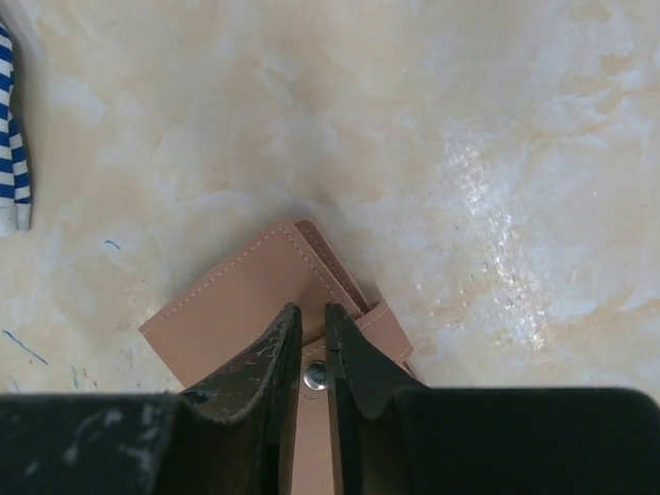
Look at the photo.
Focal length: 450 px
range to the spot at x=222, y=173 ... 0.169 m
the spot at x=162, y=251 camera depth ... 0.178 m
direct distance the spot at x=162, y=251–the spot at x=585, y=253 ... 0.160 m
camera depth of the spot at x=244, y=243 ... 0.174 m
